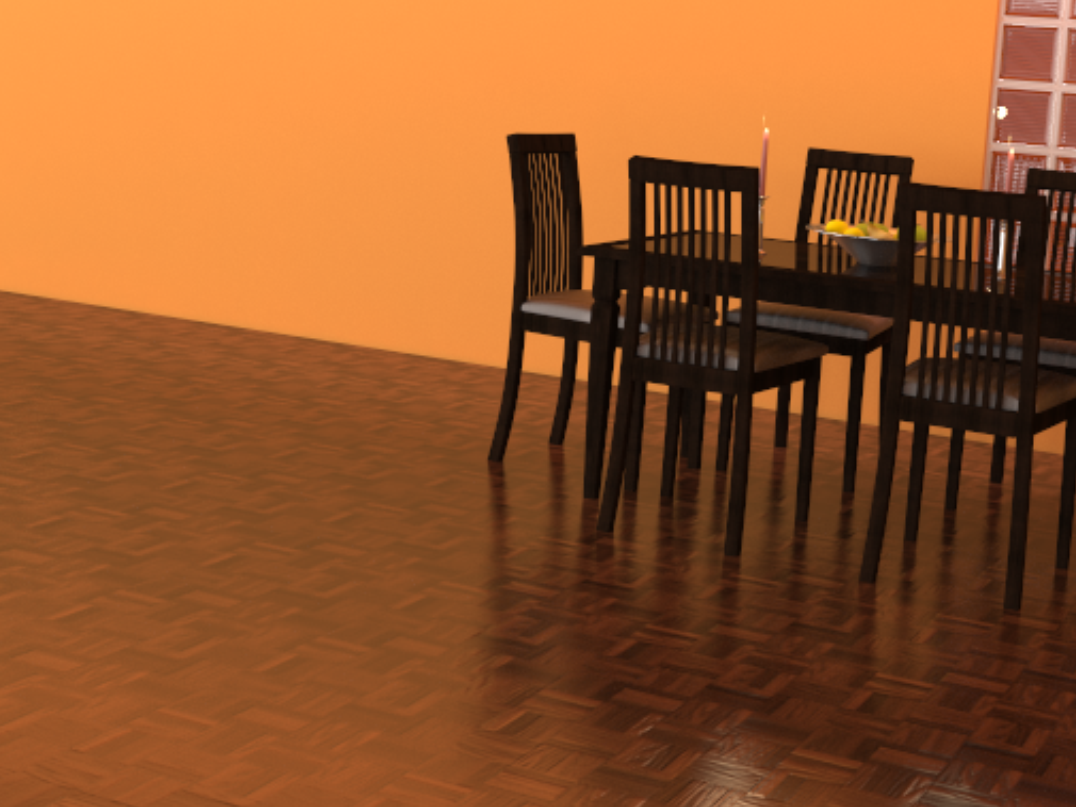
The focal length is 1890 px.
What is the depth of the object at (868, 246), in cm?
429.5
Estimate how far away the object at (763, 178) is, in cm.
432.2
